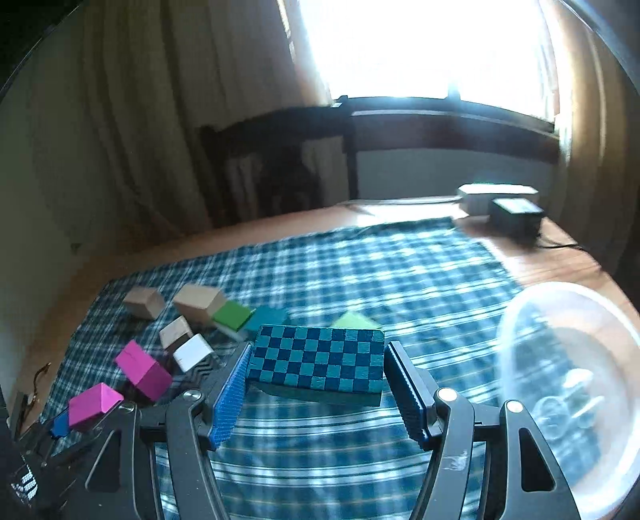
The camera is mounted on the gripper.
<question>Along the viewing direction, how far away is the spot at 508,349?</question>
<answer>5.0 inches</answer>
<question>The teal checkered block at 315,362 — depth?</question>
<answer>3.9 inches</answer>
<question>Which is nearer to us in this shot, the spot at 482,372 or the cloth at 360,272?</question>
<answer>The spot at 482,372</answer>
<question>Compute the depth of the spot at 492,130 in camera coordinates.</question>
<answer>20.3 inches</answer>
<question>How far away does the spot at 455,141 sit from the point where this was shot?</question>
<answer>22.0 inches</answer>
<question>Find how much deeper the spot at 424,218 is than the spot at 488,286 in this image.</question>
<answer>5.2 inches</answer>
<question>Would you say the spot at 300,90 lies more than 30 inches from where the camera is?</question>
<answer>No</answer>
